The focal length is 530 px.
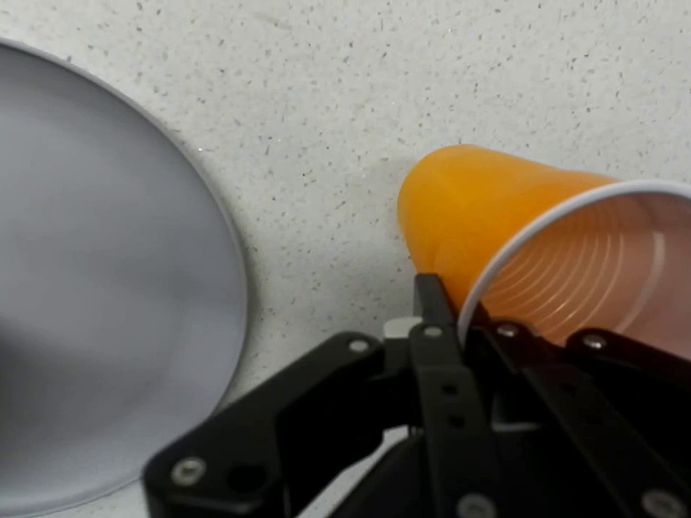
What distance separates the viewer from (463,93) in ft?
0.95

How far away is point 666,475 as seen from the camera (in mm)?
75

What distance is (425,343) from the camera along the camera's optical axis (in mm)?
120

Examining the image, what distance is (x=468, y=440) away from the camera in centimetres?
8.2

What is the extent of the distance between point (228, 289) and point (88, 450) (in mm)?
133

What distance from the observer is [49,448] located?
311mm

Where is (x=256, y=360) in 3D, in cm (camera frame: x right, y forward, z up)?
(-5.5, 32.4, -6.2)

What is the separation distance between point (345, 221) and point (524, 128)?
0.386 feet

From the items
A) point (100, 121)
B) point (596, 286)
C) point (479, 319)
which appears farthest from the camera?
point (100, 121)

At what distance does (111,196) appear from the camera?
265 mm

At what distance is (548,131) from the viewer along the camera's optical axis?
31.0cm

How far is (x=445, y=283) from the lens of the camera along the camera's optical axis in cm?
16.1

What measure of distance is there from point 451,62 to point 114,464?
30.5 centimetres

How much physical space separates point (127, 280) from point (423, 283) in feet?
0.61

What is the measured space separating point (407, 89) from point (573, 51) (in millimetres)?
99

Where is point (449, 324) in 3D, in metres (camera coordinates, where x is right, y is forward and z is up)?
(0.026, 0.130, -0.016)

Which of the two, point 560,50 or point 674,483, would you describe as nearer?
point 674,483

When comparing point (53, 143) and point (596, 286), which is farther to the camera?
point (53, 143)

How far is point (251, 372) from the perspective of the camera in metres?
0.33

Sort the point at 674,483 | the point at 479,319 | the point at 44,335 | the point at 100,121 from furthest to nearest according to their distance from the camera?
the point at 44,335 → the point at 100,121 → the point at 479,319 → the point at 674,483

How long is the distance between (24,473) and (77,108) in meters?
0.22

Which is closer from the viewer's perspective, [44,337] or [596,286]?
[596,286]

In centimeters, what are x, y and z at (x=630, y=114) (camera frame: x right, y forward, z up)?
(17.3, 31.8, 8.8)
